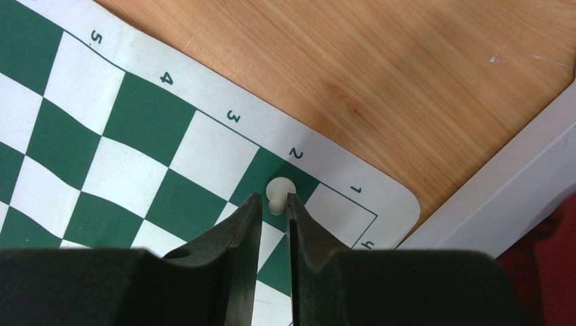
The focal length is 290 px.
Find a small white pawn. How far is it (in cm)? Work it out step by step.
Position in the image: (280, 186)
Edges: (269, 208), (288, 179)
Size in the image = √((288 − 269)² + (208 − 179)²) = 35 px
Real size ≈ 1.8 cm
Depth = focal length × real size / size in the image = 290 × 1.8 / 35 = 14.9 cm
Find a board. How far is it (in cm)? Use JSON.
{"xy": [142, 145], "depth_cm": 15.5}
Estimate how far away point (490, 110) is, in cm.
14.1
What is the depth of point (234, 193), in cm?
16.1
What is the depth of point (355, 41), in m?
0.135
